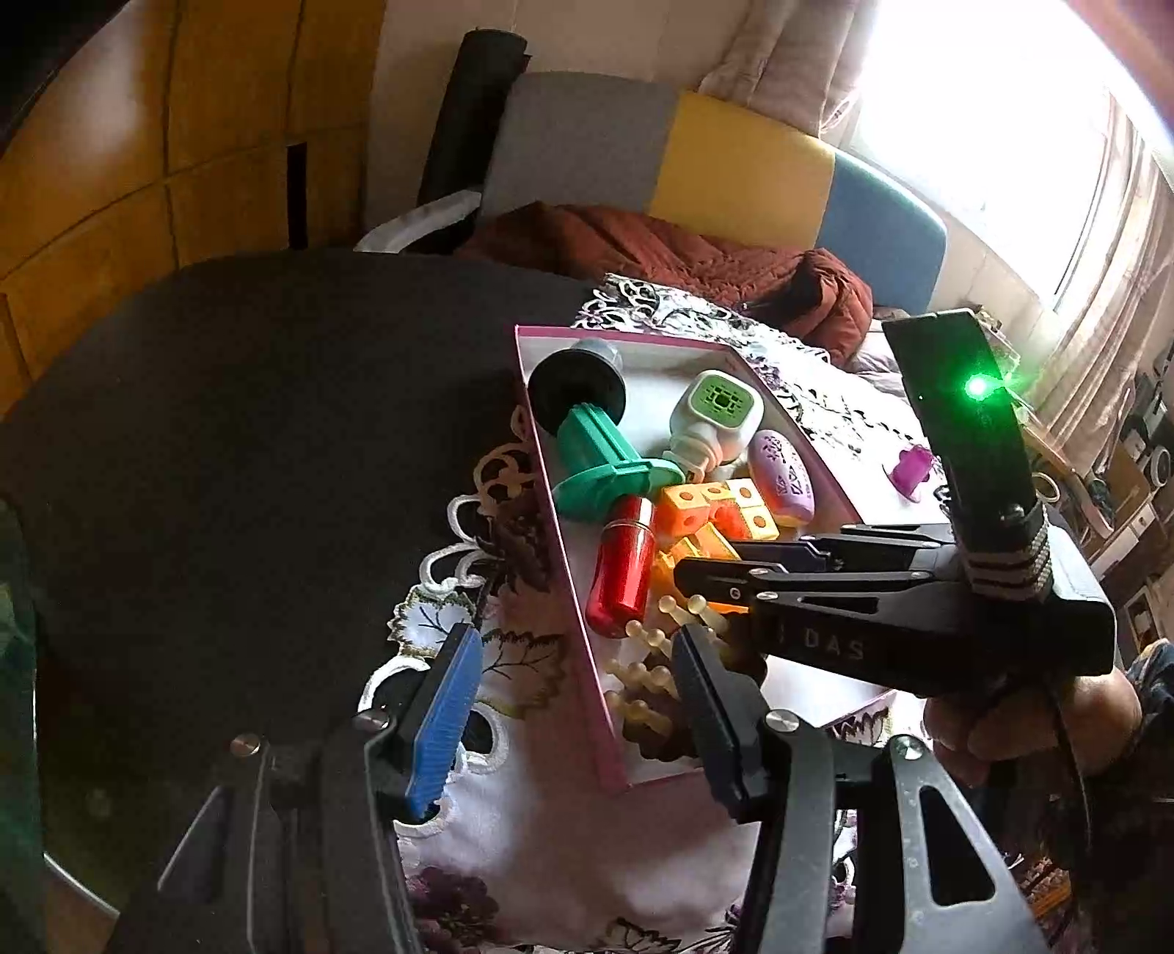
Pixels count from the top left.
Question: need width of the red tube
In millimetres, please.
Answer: roughly 24mm

